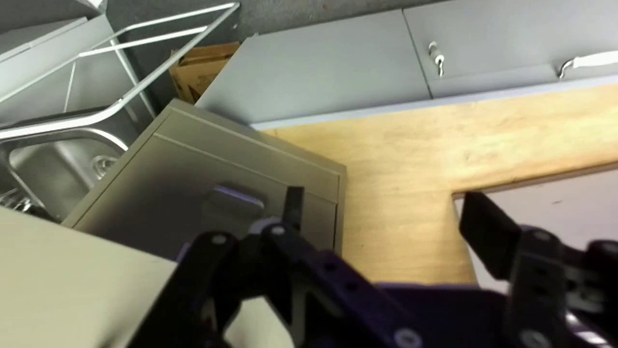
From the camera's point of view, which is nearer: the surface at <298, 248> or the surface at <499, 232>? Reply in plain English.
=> When the surface at <298, 248> and the surface at <499, 232> are compared by distance to the camera, the closer is the surface at <298, 248>.
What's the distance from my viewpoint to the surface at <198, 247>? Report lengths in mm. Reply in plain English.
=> From the viewpoint of this photo, the surface at <198, 247> is 108 millimeters away.
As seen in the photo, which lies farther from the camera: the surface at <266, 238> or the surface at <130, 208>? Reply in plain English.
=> Of the surface at <266, 238> and the surface at <130, 208>, the one farther from the camera is the surface at <130, 208>.
